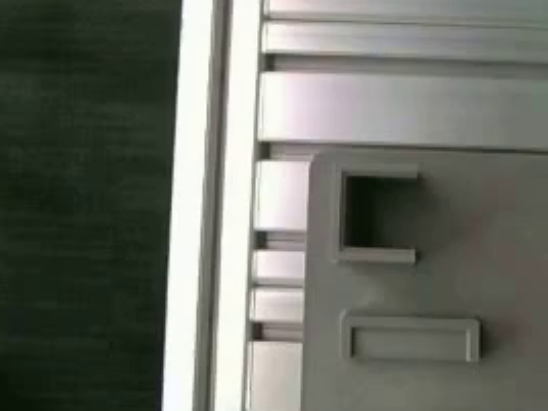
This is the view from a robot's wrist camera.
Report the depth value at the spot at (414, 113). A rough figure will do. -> 35 centimeters
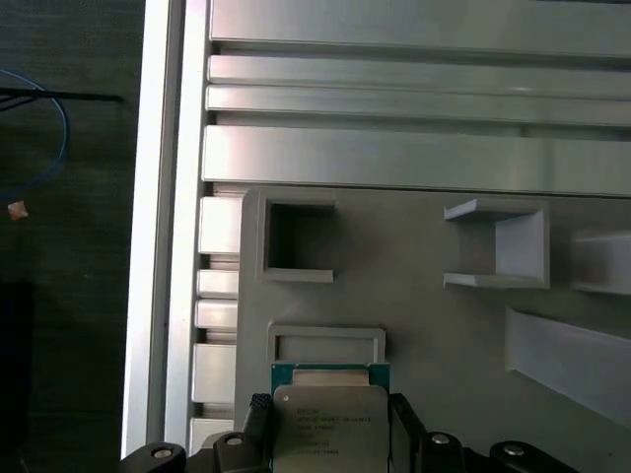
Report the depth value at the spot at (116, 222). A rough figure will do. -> 106 centimeters
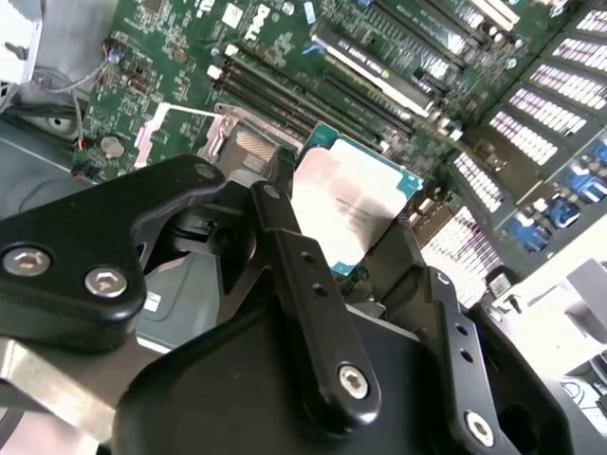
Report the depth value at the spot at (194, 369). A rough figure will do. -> 6 centimeters
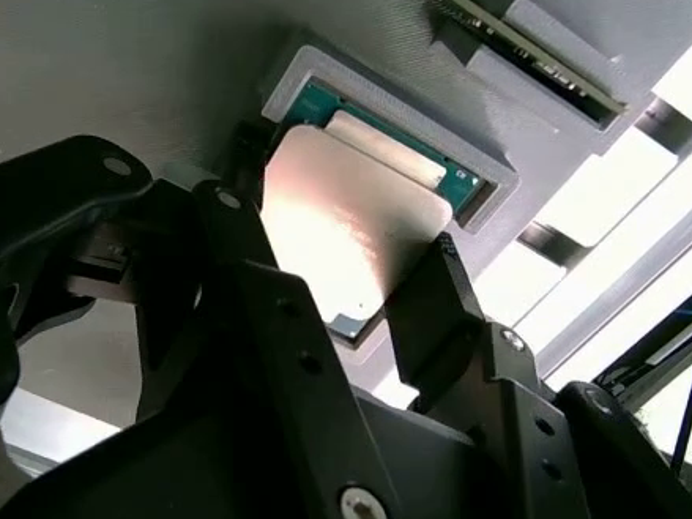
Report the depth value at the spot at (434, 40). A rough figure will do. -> 14 centimeters
